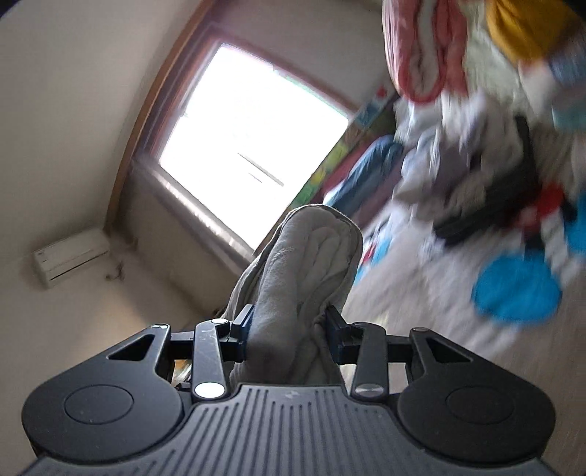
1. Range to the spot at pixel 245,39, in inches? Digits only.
60.3
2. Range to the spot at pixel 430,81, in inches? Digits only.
23.3
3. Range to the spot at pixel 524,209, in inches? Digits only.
8.5
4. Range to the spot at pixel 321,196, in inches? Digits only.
67.3
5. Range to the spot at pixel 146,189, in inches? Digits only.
84.0
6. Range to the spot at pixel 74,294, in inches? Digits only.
68.7
